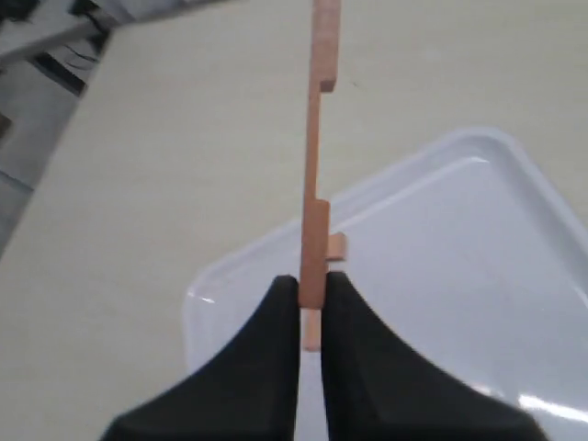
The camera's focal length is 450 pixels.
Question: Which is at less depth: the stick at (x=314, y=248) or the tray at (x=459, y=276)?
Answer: the stick

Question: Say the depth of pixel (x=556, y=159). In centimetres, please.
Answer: 26.8 centimetres

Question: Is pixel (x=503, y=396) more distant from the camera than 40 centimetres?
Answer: no

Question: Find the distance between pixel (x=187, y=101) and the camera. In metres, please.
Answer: 0.505 metres

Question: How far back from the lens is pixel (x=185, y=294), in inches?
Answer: 14.4 inches

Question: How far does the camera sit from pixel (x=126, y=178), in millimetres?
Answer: 492 millimetres

